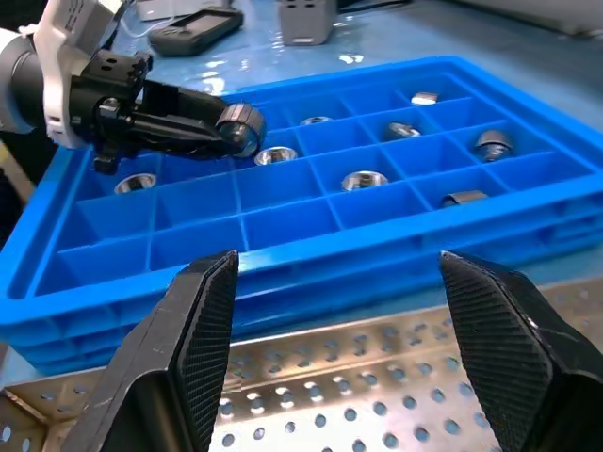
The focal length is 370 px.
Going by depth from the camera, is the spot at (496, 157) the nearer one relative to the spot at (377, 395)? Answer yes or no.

No.

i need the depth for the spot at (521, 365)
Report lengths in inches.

2.6 inches.

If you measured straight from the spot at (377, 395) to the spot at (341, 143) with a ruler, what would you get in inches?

7.9 inches.

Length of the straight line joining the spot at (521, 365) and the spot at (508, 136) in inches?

10.1 inches.

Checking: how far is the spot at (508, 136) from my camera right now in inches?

10.8 inches.

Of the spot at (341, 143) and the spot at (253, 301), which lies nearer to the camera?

The spot at (253, 301).

